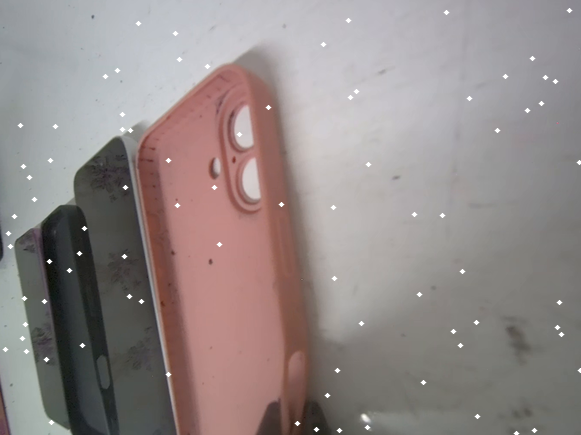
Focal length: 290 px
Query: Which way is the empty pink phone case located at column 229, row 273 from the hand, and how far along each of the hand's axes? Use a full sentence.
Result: The displacement from the fingertips to the empty pink phone case located at column 229, row 273 in the end-effector frame is 2.2 cm to the left, 3.1 cm up and 3.3 cm forward.
